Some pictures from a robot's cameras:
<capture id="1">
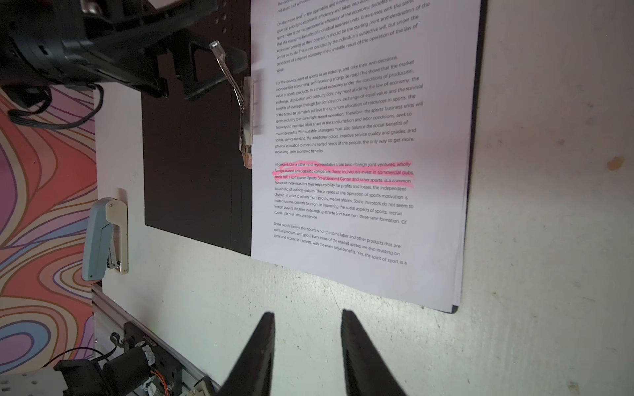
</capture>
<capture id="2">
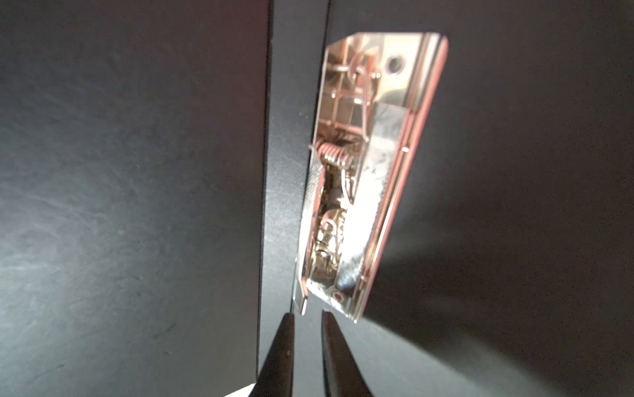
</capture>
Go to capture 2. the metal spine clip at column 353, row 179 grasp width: 4 cm
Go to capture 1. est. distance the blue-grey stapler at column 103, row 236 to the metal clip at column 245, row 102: 40 cm
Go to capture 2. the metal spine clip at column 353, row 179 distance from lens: 8 cm
